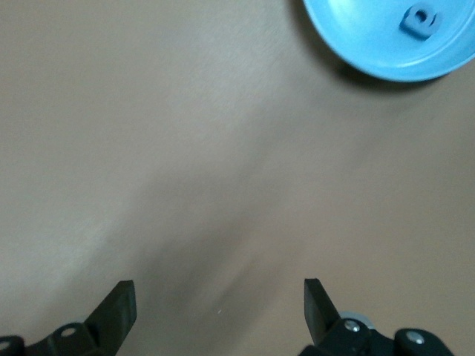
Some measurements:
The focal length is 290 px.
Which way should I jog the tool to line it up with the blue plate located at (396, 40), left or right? Right.
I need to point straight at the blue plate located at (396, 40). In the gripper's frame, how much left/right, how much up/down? 15.8 cm to the right / 17.5 cm up.
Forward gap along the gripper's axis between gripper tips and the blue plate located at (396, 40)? Approx. 11.9 cm.
